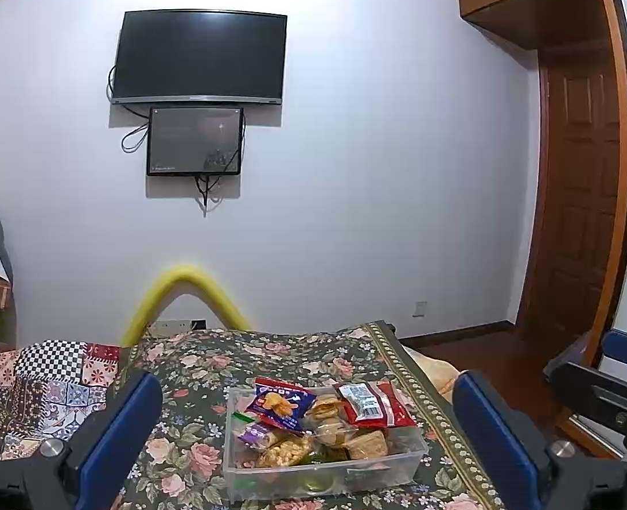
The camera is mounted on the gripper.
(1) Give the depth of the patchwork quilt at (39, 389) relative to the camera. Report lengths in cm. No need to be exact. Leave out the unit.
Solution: 68
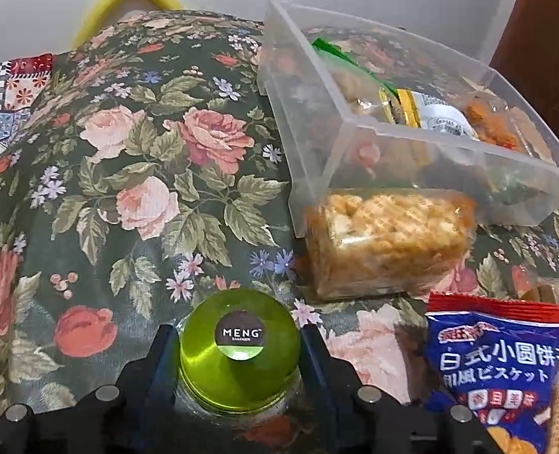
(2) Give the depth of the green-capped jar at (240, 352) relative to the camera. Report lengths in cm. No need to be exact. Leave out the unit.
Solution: 9
